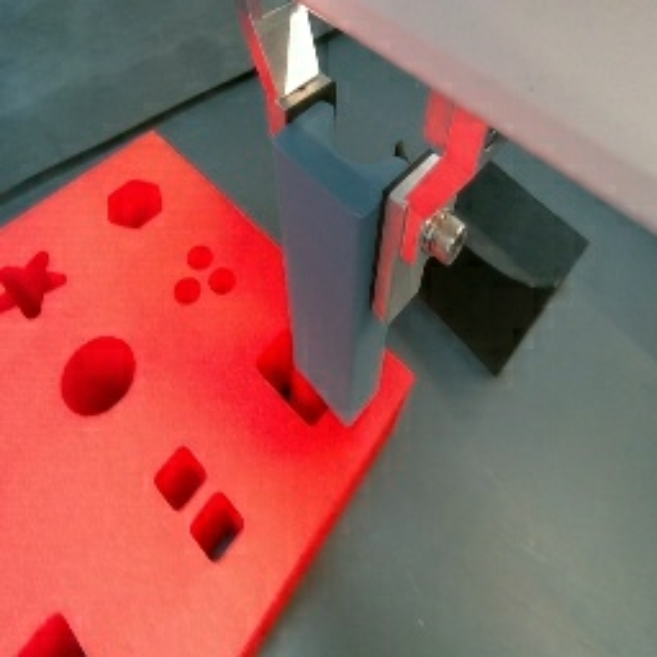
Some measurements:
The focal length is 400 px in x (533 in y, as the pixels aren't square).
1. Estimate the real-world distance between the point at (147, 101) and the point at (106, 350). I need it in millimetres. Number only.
222
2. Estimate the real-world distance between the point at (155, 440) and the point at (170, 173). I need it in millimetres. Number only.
146
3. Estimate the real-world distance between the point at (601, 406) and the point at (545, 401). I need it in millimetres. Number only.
41
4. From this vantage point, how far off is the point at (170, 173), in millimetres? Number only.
272
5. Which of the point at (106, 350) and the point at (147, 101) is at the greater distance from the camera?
point at (147, 101)
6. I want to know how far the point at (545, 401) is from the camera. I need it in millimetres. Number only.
277
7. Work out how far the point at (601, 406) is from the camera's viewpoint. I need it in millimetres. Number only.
279
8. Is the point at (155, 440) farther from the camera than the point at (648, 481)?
No.
